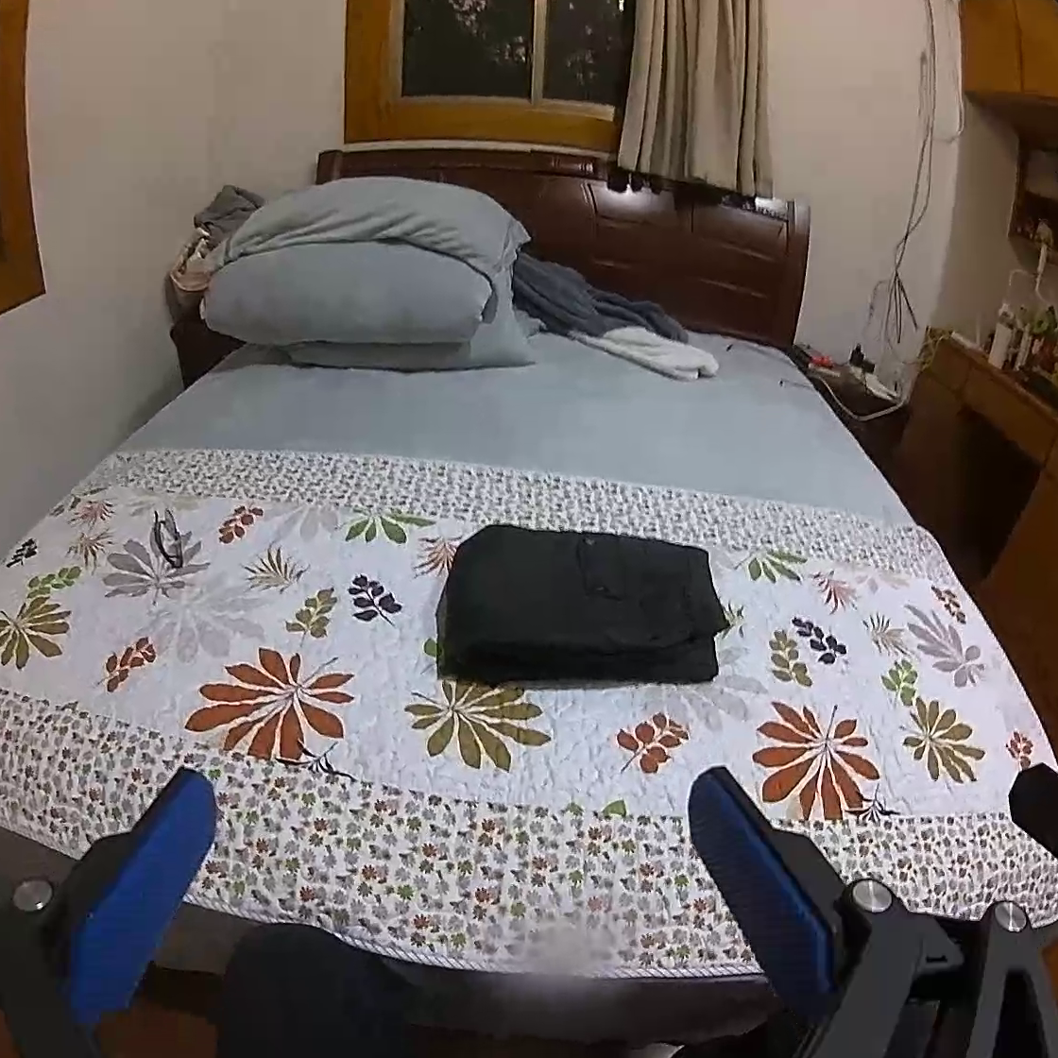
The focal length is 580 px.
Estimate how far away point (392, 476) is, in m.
0.97
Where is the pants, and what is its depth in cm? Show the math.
Location: (582, 604)
Endpoints: (438, 606), (720, 603)
Size in the image = sqrt((720 - 438)^2 + (606 - 603)^2) = 282 px
Real size: about 34.1 cm
Depth = focal length * real size / size in the image = 580 * 34.1 / 282 = 70.1 cm
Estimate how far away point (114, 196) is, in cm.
126.2
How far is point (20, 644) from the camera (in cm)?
60.7
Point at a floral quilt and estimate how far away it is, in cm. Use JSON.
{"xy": [280, 646], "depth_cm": 66.3}
